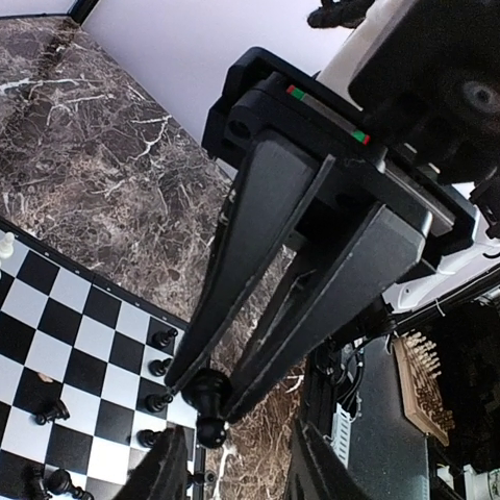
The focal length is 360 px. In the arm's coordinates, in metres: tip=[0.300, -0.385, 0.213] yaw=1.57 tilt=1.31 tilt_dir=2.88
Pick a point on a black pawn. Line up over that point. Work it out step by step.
Black pawn: pixel (57, 411)
Going straight down, the gripper lands at: (50, 472)
Error right in the image: about -0.005 m
Error up in the image: about 0.042 m
Image right, in the arm's axes = (cos(yaw), sin(yaw)) = (cos(1.57), sin(1.57)) = (0.001, 1.000)
Image up, in the arm's axes = (-sin(yaw), cos(yaw)) = (-1.000, 0.001)
Move = error right * image right + error up * image up = -0.005 * (0.001, 1.000) + 0.042 * (-1.000, 0.001) = (-0.042, -0.005) m
New position = tip + move = (0.300, -0.385) + (-0.042, -0.005) = (0.258, -0.390) m
Length of the move = sqrt((-0.042)^2 + (-0.005)^2) = 0.042 m
Lined up already (within 0.02 m)? 0.042 >= 0.02, so no
